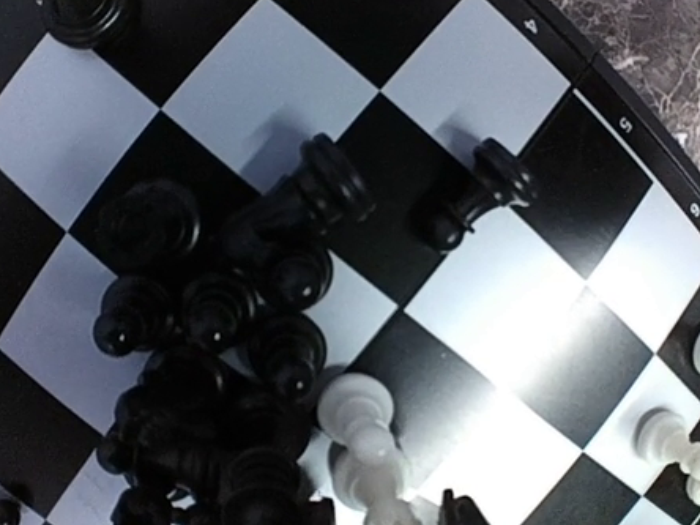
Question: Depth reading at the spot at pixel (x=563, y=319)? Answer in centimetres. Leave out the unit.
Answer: 11.9

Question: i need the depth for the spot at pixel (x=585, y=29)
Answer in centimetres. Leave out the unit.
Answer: 12.8

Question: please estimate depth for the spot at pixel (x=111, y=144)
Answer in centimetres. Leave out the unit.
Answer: 10.0

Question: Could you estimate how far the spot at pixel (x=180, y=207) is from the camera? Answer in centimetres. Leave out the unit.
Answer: 9.6

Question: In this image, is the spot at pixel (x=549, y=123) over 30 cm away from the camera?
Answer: no

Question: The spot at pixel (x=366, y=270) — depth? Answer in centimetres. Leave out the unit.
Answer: 11.1

